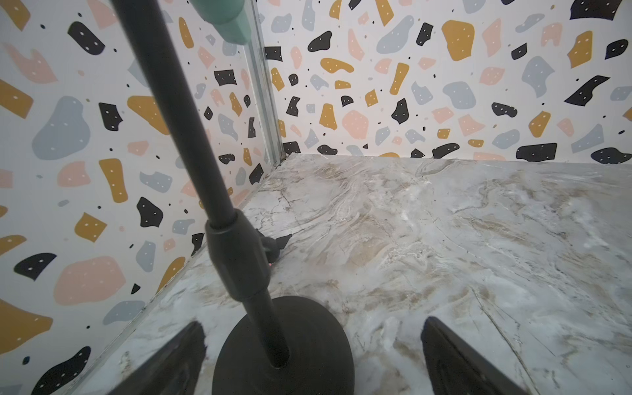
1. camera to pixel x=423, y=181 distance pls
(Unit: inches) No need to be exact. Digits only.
15
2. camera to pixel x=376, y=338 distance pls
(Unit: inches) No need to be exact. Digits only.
8
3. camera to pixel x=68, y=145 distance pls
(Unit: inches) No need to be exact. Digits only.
9
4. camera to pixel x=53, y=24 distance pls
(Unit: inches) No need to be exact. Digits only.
8
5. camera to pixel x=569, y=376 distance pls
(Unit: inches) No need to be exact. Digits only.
6
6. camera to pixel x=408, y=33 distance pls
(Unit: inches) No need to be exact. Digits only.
15
